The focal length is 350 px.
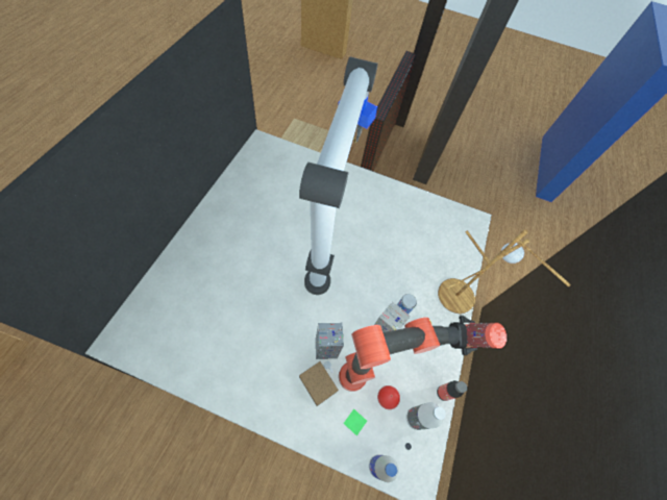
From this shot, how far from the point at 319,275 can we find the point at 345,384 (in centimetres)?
35.7

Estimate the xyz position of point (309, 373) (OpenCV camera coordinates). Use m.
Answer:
(-0.077, 0.388, 1.088)

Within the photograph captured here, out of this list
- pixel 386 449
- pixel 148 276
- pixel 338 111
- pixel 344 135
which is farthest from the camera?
pixel 148 276

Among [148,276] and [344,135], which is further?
[148,276]

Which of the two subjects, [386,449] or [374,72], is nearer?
[374,72]

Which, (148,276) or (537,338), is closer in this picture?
(148,276)

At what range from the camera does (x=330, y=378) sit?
1087mm

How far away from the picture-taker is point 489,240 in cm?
248.7

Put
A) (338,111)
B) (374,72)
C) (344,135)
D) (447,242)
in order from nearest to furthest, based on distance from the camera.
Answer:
(344,135)
(338,111)
(374,72)
(447,242)

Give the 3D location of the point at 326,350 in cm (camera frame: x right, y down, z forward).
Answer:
(-2.1, 30.4, 104.7)

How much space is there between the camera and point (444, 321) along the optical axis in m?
1.261

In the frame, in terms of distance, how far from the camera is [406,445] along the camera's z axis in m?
1.052

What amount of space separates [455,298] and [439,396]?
0.360 meters

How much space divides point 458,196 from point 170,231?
6.922 ft

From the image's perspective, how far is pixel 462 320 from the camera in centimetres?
98.2

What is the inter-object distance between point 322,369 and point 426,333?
0.386m

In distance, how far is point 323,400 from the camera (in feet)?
3.458

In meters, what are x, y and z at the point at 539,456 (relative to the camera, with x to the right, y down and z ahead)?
(0.700, 0.704, 1.177)

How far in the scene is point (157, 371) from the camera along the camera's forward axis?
1089mm

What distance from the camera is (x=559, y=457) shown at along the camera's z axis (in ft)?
3.571

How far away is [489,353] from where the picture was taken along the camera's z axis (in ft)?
6.086

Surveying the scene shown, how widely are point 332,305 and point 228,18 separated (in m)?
1.036

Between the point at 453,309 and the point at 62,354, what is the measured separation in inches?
79.27
